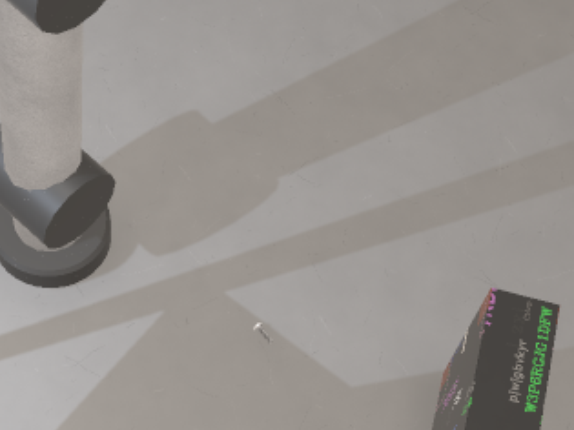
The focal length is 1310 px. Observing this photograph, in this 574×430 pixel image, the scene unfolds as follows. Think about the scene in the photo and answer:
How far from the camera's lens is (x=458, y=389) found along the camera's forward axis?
1121 mm

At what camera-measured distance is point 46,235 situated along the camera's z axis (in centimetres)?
115.5

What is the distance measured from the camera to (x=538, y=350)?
105.7 cm

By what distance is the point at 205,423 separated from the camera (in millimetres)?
1217

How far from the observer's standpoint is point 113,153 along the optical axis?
1340mm

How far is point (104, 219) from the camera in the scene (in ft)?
4.15

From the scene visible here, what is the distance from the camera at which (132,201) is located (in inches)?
51.85

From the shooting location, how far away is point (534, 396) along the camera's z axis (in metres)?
1.04
